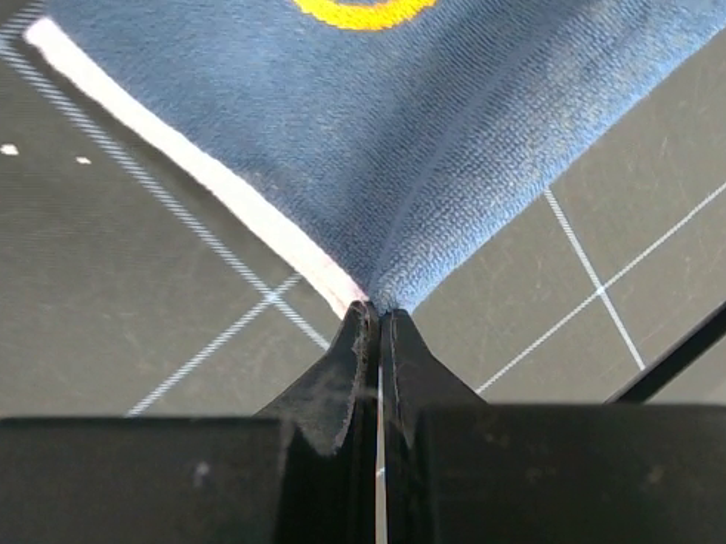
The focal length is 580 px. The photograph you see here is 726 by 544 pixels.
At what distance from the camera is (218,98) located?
0.524ft

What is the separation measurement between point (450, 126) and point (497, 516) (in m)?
0.141

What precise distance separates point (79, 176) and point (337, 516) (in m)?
0.146

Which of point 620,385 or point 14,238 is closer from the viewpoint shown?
point 14,238

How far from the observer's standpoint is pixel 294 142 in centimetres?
16.7

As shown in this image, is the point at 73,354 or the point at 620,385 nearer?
the point at 73,354

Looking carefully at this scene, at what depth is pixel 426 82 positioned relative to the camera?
164 millimetres

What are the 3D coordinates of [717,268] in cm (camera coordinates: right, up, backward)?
(17.9, 0.2, -28.1)

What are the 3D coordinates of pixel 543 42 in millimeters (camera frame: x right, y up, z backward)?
(50, 63, -154)

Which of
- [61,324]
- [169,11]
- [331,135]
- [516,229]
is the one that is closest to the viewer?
[169,11]

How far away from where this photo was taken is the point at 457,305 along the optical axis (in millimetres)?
238

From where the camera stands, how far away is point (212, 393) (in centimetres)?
22.0

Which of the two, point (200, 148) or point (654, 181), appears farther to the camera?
point (654, 181)

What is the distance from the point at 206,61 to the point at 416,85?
2.28 inches

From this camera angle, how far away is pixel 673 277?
0.273 m

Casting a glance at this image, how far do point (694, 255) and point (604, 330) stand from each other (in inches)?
2.24

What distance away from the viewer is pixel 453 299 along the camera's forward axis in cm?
23.6

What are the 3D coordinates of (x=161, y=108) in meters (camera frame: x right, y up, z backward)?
(-0.054, 0.044, -0.158)

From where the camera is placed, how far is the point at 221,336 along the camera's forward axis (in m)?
0.209

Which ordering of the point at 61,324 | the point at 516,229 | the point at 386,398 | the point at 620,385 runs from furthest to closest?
the point at 620,385, the point at 516,229, the point at 61,324, the point at 386,398

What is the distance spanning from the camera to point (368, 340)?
0.117 meters

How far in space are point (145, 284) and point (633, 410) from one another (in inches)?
7.05

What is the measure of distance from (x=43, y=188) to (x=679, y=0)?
0.611ft
